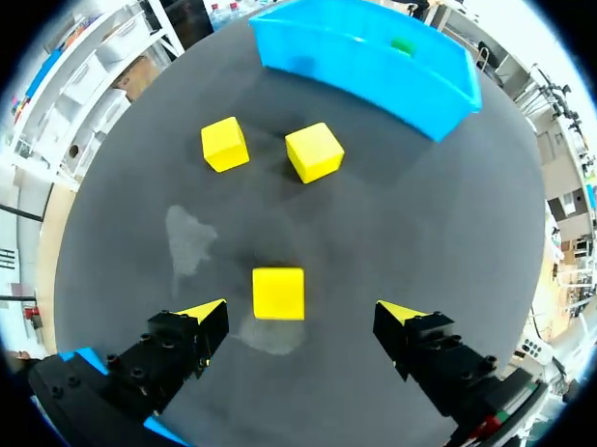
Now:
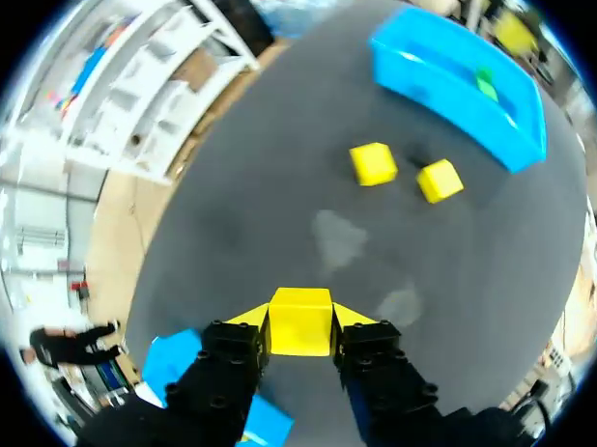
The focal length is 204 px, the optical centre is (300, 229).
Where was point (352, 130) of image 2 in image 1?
[217, 114]
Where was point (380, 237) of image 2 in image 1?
[232, 233]
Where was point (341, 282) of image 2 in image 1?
[191, 292]
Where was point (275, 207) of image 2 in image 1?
[134, 206]
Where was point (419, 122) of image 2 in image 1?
[301, 95]
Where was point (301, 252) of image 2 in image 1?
[152, 256]
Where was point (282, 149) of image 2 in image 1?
[150, 144]
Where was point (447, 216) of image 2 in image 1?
[332, 200]
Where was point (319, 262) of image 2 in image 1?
[167, 267]
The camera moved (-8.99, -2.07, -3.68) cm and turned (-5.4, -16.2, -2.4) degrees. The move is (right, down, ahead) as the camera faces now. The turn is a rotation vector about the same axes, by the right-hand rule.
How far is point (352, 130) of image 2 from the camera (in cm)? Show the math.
Same point in image 1: (217, 114)
Lens distortion: too large to triangulate
Depth by eye ≈ 21.3 cm
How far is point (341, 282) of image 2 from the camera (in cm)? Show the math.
Same point in image 1: (191, 292)
Lens distortion: too large to triangulate
Depth by eye ≈ 20.5 cm
